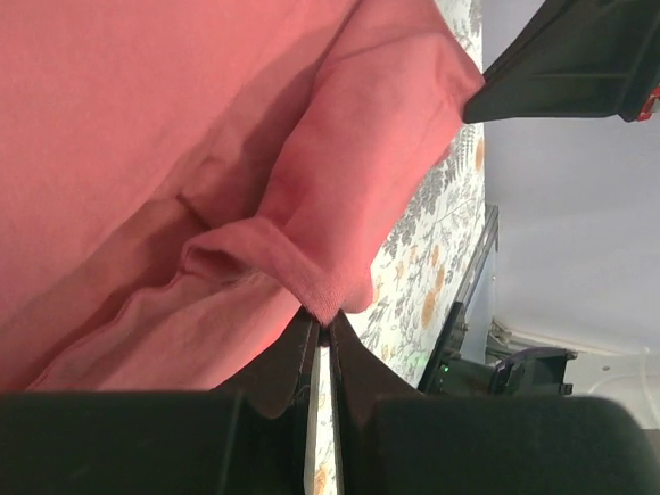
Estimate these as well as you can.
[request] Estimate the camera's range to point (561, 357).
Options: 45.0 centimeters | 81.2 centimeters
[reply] 45.0 centimeters
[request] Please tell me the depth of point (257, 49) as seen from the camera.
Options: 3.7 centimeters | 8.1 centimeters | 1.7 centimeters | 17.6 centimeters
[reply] 17.6 centimeters
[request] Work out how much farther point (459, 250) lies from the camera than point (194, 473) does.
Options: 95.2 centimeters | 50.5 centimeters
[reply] 50.5 centimeters
